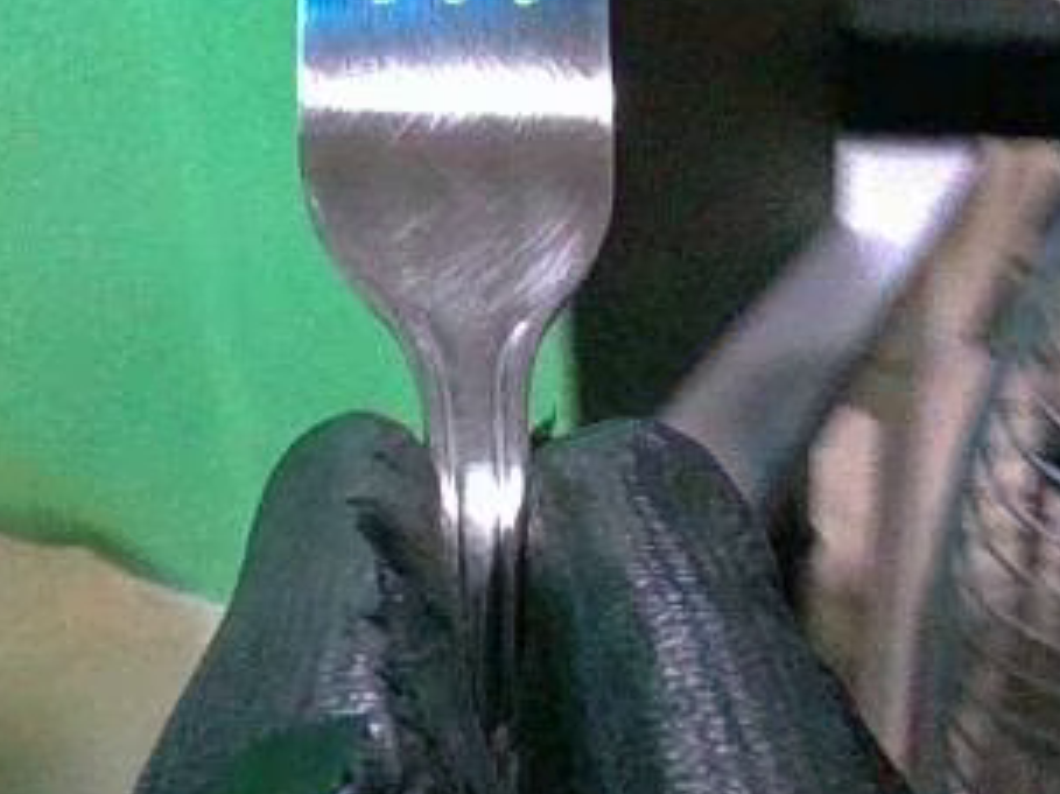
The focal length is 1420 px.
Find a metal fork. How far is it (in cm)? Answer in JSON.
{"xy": [456, 131], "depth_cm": 10.9}
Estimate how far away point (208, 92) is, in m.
0.247
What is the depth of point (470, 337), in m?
0.104
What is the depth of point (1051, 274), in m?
0.225
